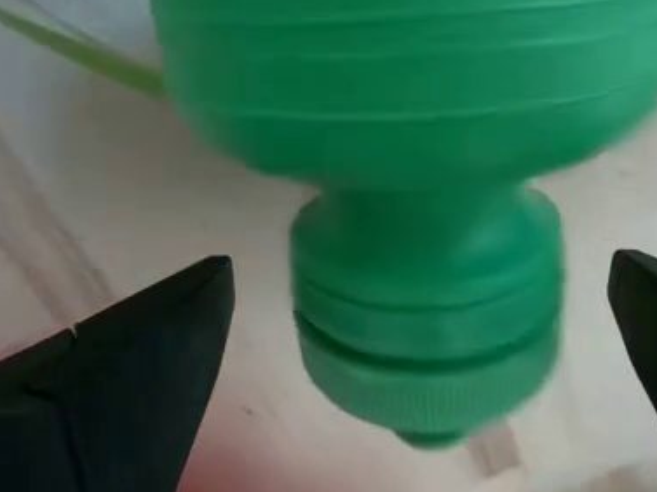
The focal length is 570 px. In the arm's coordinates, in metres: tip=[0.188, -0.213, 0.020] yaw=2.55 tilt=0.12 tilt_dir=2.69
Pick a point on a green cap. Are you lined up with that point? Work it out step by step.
Green cap: pixel (429, 339)
Spot straight below the gripper: (436, 288)
Gap right in the picture ~ -0.007 m
Gap up in the picture ~ 0.006 m (measured in the arm's xy plane; from this camera angle, the point appears below the landing spot)
Picture right, in the arm's axes = (cos(yaw), sin(yaw)) = (cos(2.55), sin(2.55)) = (-0.830, 0.558)
Picture up, in the arm's axes = (-sin(yaw), cos(yaw)) = (-0.558, -0.830)
Move = gap right * picture right + gap up * picture up = -0.007 * (-0.830, 0.558) + 0.006 * (-0.558, -0.830) = (0.002, -0.009) m
New position = tip + move = (0.188, -0.213) + (0.002, -0.009) = (0.190, -0.222) m
Length of the move = sqrt(0.002**2 + (-0.009)**2) = 0.009 m
Lined up (within 0.02 m)? 0.009 < 0.02, so yes
